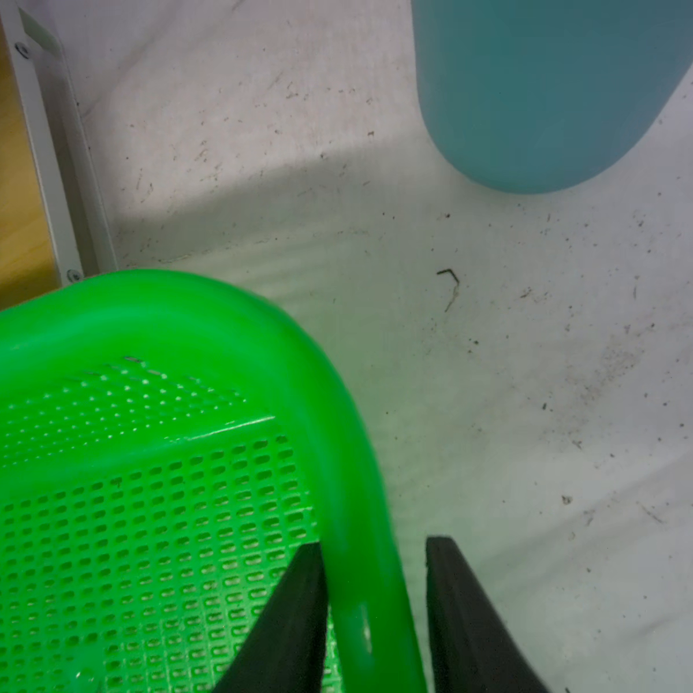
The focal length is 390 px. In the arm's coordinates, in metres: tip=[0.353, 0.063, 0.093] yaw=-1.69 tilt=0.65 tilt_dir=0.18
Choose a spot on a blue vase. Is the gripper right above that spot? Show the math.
Blue vase: at (544, 89)
Where the gripper would land: (374, 560)
Offset right in the picture ≈ 0.047 m
Offset up in the picture ≈ 0.118 m
Picture right, in the arm's axes = (cos(yaw), sin(yaw)) = (cos(-1.69), sin(-1.69)) = (-0.119, -0.993)
Picture up, in the arm's axes = (-sin(yaw), cos(yaw)) = (0.993, -0.119)
Move = offset right * picture right + offset up * picture up = 0.047 * (-0.119, -0.993) + 0.118 * (0.993, -0.119) = (0.112, -0.061) m
New position = tip + move = (0.353, 0.063) + (0.112, -0.061) = (0.465, 0.002) m
Distance to move = sqrt(0.112^2 + (-0.061)^2) = 0.128 m
Lined up (within 0.02 m)? 0.128 >= 0.02, so no
